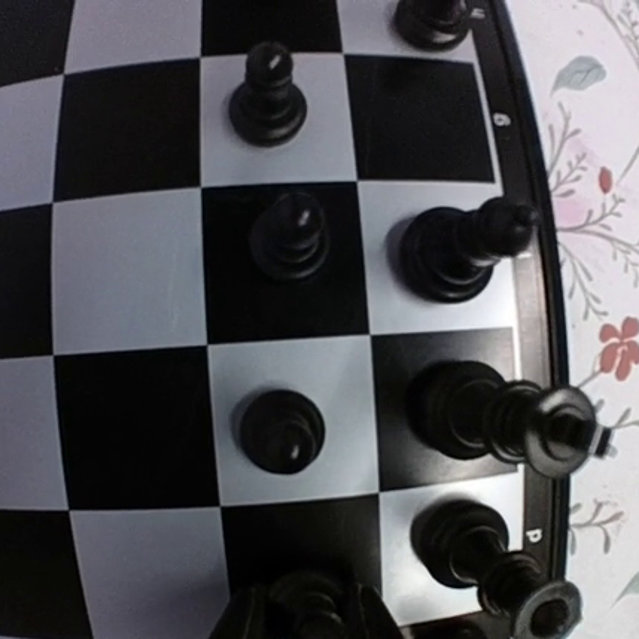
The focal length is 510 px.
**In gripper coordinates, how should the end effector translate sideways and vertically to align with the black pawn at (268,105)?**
It's 0.3 in to the left and 3.6 in up.

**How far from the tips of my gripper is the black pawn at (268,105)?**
It's 3.9 in.

